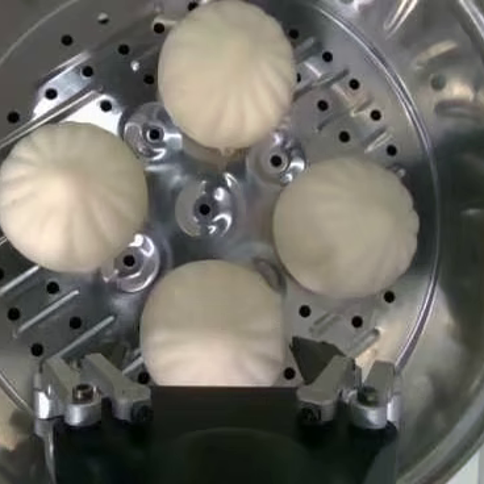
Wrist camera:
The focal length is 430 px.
What would you say the width of the steamed bun @ (70, 199) is? Answer in mm. No need to be exact. Reply in plain English.
=> Around 72 millimetres, I'd say.
How far into the scene is the steamed bun @ (70, 199), counting from the camera? Answer in mm. No need to be exact. Reply in plain English.
=> Its depth is about 191 millimetres.
